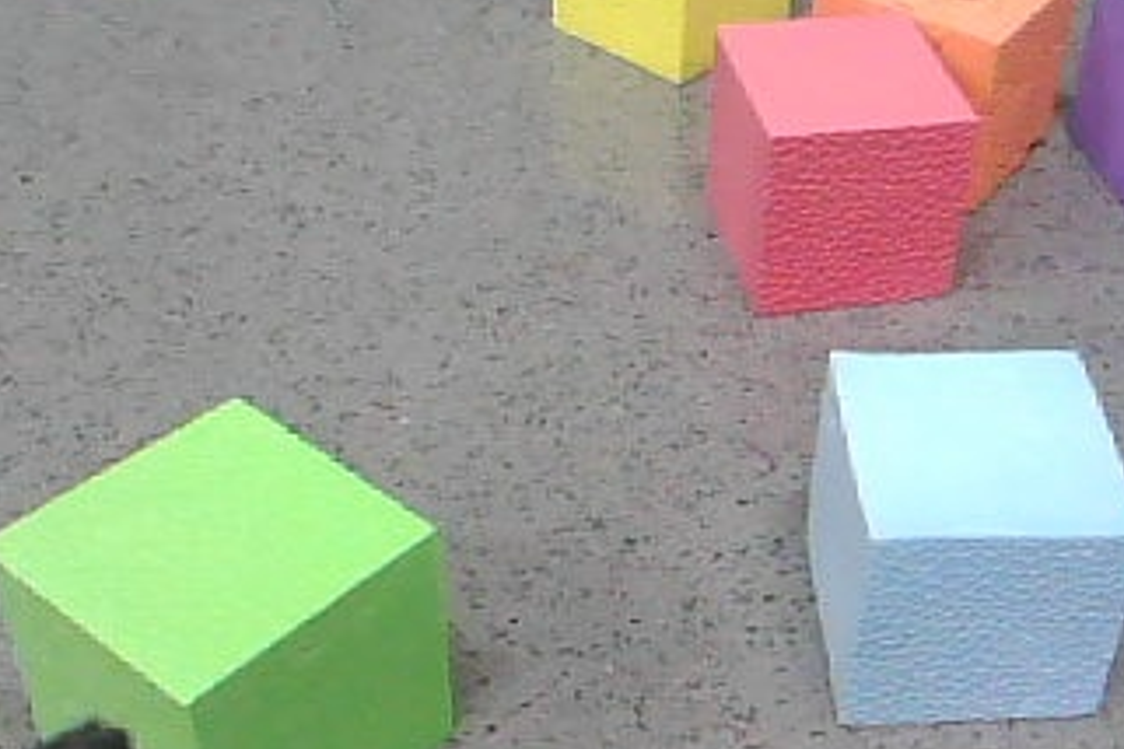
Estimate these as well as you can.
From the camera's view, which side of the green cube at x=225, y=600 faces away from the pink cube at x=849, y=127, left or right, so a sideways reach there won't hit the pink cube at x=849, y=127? left
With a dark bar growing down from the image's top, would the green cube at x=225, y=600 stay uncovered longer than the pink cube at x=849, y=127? yes
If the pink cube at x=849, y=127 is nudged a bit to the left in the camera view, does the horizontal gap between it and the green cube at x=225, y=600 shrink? yes
